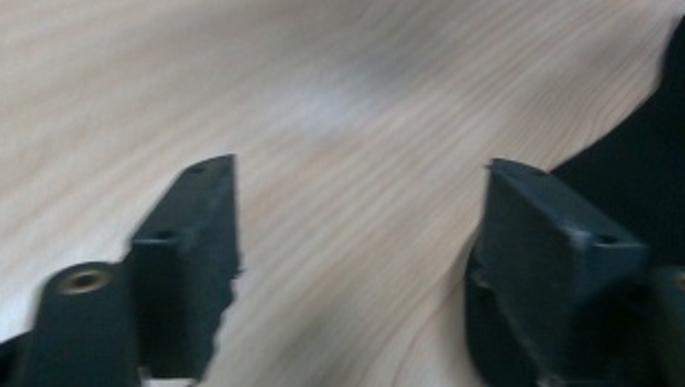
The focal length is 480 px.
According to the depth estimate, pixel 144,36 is 19.4 cm from the camera.
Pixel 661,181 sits 19.0 cm from the camera.
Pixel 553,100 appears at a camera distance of 21.4 cm.
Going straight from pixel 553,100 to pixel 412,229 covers 10.2 cm.
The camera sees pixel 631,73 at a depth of 23.5 cm.
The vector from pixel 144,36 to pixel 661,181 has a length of 21.5 cm.
